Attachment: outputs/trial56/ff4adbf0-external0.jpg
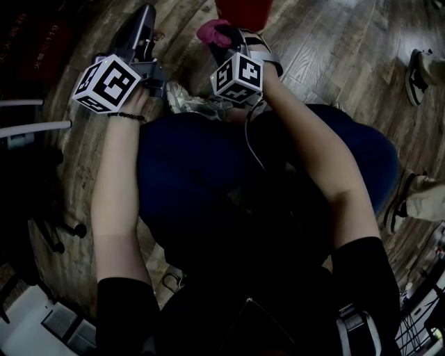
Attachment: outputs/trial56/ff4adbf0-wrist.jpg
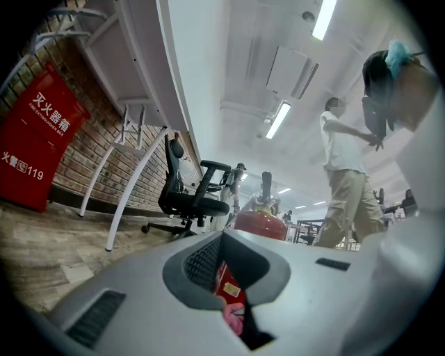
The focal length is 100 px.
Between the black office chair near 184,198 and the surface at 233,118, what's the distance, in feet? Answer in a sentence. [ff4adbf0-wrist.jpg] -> The distance separating the black office chair near 184,198 and the surface at 233,118 is roughly 9.9 feet.
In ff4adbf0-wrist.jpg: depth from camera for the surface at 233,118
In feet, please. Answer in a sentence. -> Measured from the camera, the surface at 233,118 is 9.6 feet away.
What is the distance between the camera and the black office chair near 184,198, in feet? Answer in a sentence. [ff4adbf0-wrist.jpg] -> The distance between the lens and the black office chair near 184,198 is 2.3 feet.
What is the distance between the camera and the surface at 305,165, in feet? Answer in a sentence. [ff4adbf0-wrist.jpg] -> Looking through the camera, the surface at 305,165 is about 11.2 feet away.
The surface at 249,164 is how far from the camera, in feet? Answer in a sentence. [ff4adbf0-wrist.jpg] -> The photo places the surface at 249,164 at a depth of 14.9 feet.
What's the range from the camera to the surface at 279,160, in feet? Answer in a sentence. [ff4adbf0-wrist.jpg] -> The distance between the lens and the surface at 279,160 is 12.4 feet.
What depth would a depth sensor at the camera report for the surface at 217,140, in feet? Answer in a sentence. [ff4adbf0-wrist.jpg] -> Relative to the camera, the surface at 217,140 sits at a depth of 10.7 feet.
